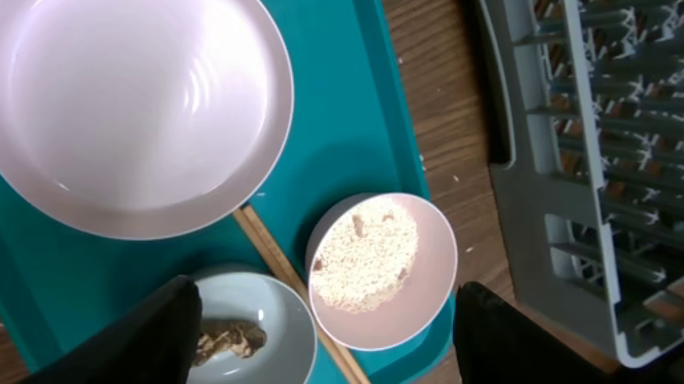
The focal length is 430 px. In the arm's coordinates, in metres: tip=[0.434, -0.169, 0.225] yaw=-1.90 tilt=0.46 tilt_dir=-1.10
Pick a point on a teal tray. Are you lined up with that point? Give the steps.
Teal tray: pixel (64, 277)
Spot straight below the gripper: (225, 154)
Offset right in the image ≈ -0.107 m
Offset up in the image ≈ -0.079 m
Image right, in the arm's axes = (cos(yaw), sin(yaw)) = (cos(-1.90), sin(-1.90)) = (-0.323, -0.946)
Image up, in the arm's axes = (-sin(yaw), cos(yaw)) = (0.946, -0.323)
Move = offset right × image right + offset up × image up = -0.107 × (-0.323, -0.946) + (-0.079) × (0.946, -0.323) = (-0.040, 0.127) m
New position = tip + move = (0.434, -0.169) + (-0.040, 0.127) = (0.394, -0.042) m
Length of the move = √((-0.040)² + 0.127²) = 0.133 m
Lined up (within 0.02 m)? 0.133 ≥ 0.02, so no
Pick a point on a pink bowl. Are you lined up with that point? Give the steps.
Pink bowl: pixel (376, 330)
Spot straight below the gripper: (225, 154)
Offset right in the image ≈ 0.110 m
Offset up in the image ≈ -0.139 m
Image right, in the arm's axes = (cos(yaw), sin(yaw)) = (cos(-1.90), sin(-1.90)) = (-0.323, -0.946)
Image up, in the arm's axes = (-sin(yaw), cos(yaw)) = (0.946, -0.323)
Move = offset right × image right + offset up × image up = 0.110 × (-0.323, -0.946) + (-0.139) × (0.946, -0.323) = (-0.167, -0.059) m
New position = tip + move = (0.434, -0.169) + (-0.167, -0.059) = (0.267, -0.228) m
Length of the move = √((-0.167)² + (-0.059)²) = 0.177 m
Lined up (within 0.02 m)? 0.177 ≥ 0.02, so no
